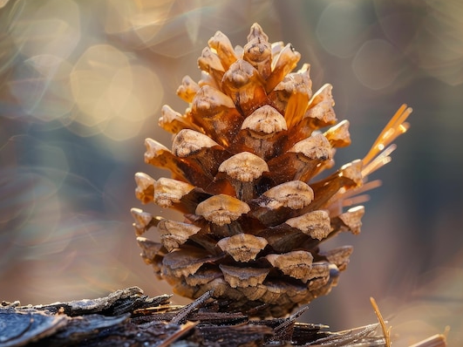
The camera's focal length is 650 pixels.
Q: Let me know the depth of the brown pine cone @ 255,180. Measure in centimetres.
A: 15.3 cm
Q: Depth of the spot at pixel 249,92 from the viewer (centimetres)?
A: 15.7 cm
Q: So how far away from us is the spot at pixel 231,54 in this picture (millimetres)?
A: 165 mm
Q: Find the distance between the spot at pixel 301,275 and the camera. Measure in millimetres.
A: 150 mm
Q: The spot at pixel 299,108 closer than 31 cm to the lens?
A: yes
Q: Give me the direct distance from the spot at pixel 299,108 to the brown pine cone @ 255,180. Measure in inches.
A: 0.9 in
